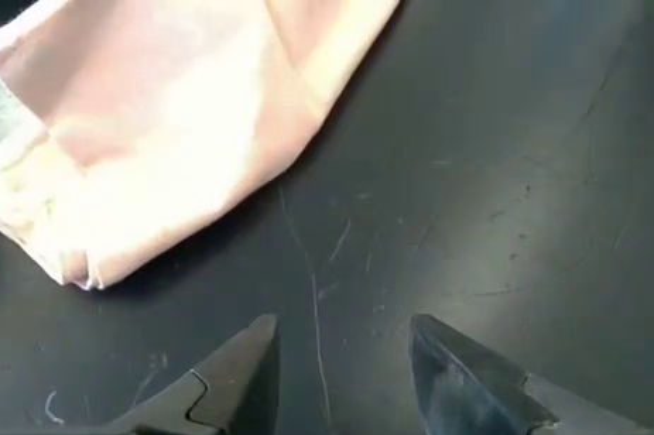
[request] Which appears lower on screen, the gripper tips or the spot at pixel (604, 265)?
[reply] the gripper tips
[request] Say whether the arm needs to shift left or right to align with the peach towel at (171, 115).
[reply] left
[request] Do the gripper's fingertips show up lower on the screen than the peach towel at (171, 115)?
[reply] yes
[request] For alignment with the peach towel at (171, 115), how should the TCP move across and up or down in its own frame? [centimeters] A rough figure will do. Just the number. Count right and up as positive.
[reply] -7, 5
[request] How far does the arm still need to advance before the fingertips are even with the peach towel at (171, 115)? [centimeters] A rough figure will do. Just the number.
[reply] 11
